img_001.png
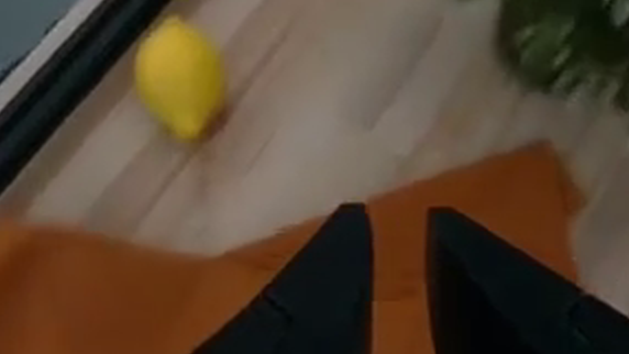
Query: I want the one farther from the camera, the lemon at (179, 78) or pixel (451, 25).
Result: pixel (451, 25)
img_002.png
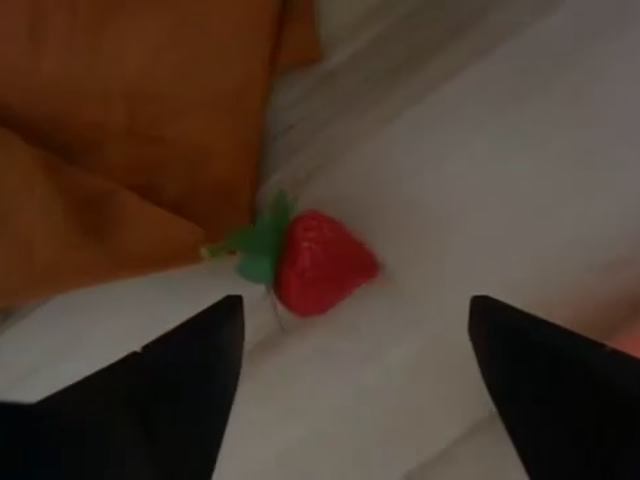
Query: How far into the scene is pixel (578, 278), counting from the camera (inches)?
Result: roughly 6.3 inches
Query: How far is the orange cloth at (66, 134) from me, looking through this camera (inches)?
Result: roughly 5.1 inches
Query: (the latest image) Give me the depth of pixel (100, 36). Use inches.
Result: roughly 5.1 inches
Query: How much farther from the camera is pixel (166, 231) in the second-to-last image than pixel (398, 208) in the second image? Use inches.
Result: 7.8 inches
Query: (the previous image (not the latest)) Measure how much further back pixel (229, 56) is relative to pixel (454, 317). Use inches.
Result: roughly 11.3 inches
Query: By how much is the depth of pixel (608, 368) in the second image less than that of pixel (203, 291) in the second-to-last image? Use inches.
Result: 10.1 inches
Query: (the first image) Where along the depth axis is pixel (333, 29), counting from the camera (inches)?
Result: roughly 15.2 inches
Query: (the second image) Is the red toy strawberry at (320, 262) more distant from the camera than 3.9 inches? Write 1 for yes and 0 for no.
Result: 1
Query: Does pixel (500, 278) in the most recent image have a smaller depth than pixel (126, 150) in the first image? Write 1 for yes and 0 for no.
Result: 1
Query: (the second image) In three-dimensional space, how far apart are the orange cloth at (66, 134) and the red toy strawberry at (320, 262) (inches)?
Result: roughly 3.4 inches
